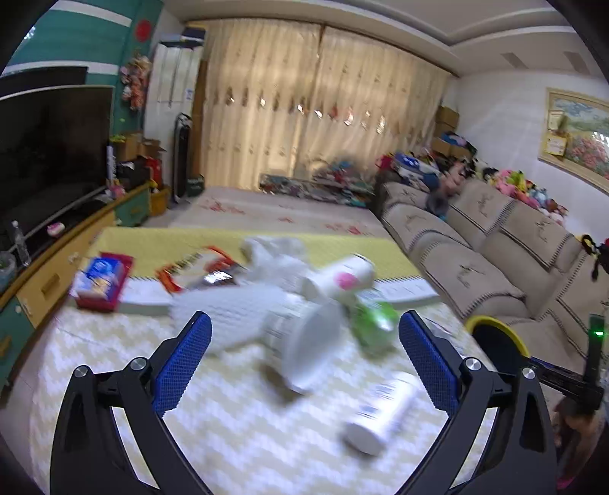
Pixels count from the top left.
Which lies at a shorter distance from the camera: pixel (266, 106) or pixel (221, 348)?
pixel (221, 348)

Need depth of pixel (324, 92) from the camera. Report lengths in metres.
2.22 m

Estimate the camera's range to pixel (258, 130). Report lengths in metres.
2.42 m

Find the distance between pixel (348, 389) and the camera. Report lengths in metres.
0.21 m

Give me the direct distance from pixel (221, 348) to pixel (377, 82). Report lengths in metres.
2.96 m

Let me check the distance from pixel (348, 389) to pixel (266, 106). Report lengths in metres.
2.78 m

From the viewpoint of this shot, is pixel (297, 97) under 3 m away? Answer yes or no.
yes

